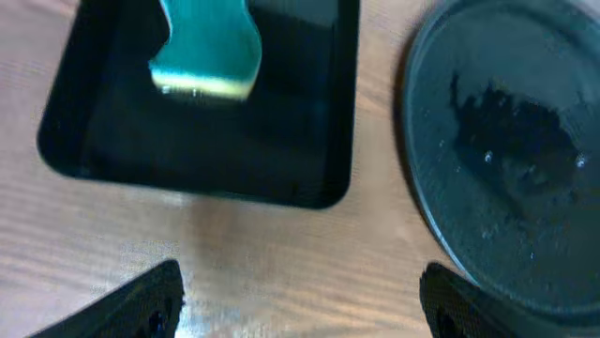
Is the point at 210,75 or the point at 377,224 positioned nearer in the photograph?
the point at 210,75

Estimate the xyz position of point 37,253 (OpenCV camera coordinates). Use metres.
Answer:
(-0.166, 0.052, 0.188)

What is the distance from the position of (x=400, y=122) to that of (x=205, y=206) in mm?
183

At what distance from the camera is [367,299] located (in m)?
0.237

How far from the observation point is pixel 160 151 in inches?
8.53

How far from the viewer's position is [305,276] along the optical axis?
228mm

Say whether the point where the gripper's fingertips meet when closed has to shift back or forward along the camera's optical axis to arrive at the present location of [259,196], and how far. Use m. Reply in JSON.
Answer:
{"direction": "forward", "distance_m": 0.134}

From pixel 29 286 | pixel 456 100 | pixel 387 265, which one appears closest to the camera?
pixel 29 286

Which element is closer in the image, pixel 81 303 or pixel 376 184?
pixel 81 303

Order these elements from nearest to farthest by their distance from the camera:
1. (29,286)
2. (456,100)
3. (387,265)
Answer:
1. (29,286)
2. (387,265)
3. (456,100)

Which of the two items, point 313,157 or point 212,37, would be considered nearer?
point 212,37

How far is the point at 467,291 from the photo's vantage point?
73mm

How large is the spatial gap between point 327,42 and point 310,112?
0.070 meters

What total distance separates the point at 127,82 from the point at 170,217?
103 millimetres

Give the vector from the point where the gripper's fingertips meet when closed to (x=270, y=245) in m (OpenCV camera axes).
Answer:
(-0.023, 0.022, 0.131)

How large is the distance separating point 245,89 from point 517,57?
306 millimetres

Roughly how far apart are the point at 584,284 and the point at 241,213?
1.098ft

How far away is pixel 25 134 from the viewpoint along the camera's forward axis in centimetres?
19.9

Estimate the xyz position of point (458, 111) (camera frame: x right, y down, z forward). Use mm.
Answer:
(152, -57, 295)

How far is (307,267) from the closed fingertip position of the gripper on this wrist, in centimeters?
14.0

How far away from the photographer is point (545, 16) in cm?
35.0

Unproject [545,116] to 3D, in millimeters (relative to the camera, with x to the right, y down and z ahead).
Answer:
(262, -58, 326)

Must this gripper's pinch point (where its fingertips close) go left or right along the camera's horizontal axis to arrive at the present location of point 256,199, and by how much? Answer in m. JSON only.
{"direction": "left", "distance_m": 0.034}

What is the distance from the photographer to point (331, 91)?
260 mm

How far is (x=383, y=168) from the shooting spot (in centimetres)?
26.5

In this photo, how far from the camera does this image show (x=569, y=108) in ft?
1.111

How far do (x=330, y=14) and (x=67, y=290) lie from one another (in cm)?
29.3
